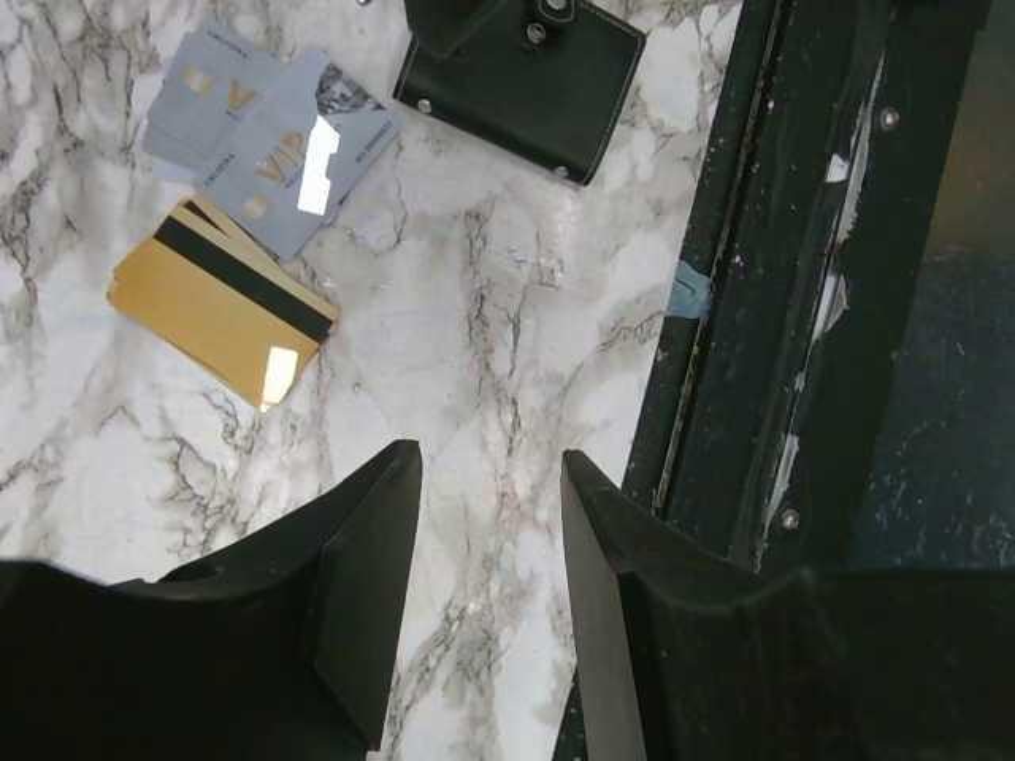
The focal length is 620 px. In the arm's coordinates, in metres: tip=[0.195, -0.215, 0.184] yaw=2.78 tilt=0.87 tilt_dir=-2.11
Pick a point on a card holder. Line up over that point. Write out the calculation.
Card holder: at (544, 102)
Going straight down, the gripper lands at: (430, 417)
Offset right in the image ≈ 0.053 m
Offset up in the image ≈ 0.153 m
Image right, in the arm's axes = (cos(yaw), sin(yaw)) = (cos(2.78), sin(2.78)) = (-0.935, 0.354)
Image up, in the arm's axes = (-sin(yaw), cos(yaw)) = (-0.354, -0.935)
Move = offset right × image right + offset up × image up = 0.053 × (-0.935, 0.354) + 0.153 × (-0.354, -0.935) = (-0.104, -0.124) m
Goal = tip + move = (0.195, -0.215) + (-0.104, -0.124) = (0.091, -0.339) m
Distance to move = √((-0.104)² + (-0.124)²) = 0.162 m
Already lined up (within 0.02 m)? 0.162 ≥ 0.02, so no
